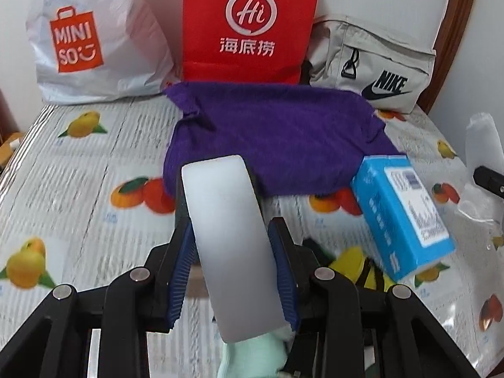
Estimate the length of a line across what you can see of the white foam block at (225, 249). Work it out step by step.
Physical size ≈ 2.9 cm
Edges: (199, 256), (268, 239)
Apparent size = √((268 − 199)² + (256 − 239)²) = 71 px
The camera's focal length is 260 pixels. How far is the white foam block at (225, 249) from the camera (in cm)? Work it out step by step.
Distance = focal length × physical size / apparent size = 260 × 2.9 / 71 = 10.6 cm
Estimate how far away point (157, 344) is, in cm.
18.3
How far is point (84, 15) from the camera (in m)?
0.282
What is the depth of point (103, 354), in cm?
4.2
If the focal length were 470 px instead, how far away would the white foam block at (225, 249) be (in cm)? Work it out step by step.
Distance = focal length × physical size / apparent size = 470 × 2.9 / 71 = 19.2 cm
